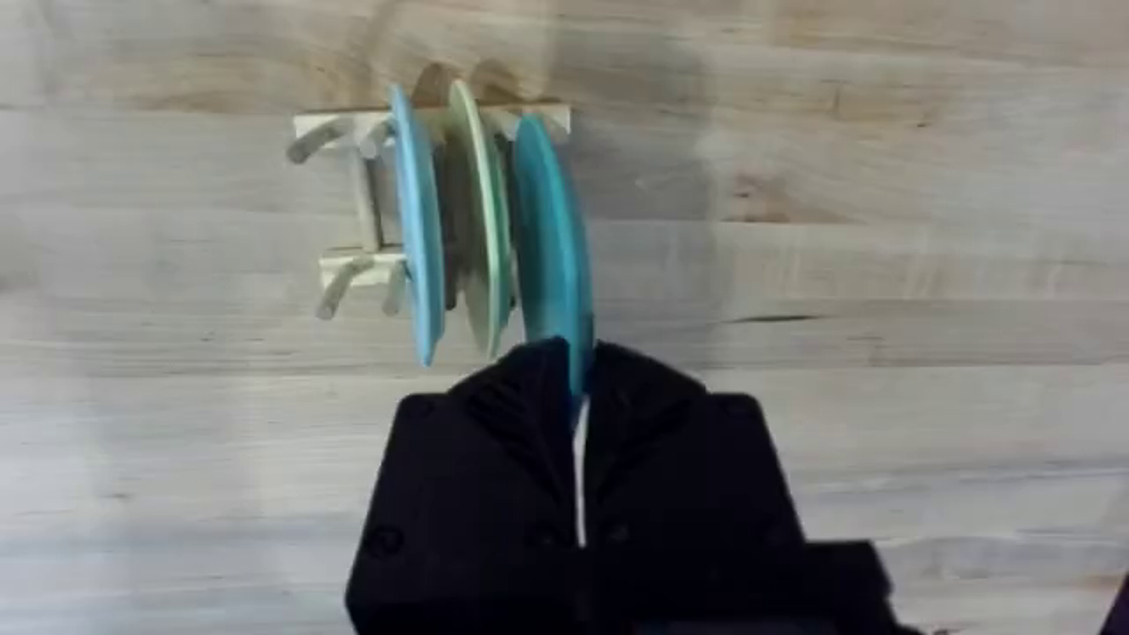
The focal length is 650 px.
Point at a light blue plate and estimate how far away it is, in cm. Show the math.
Location: (417, 193)
Edges: (407, 98), (434, 349)
Span in the image = √((434 − 407)² + (349 − 98)²) = 252 px
True span ≈ 9.2 cm
Depth = focal length × true span ÷ span in the image = 650 × 9.2 ÷ 252 = 23.7 cm
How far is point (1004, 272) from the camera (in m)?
0.39
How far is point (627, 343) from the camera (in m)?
0.37
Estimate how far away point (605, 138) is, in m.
0.33
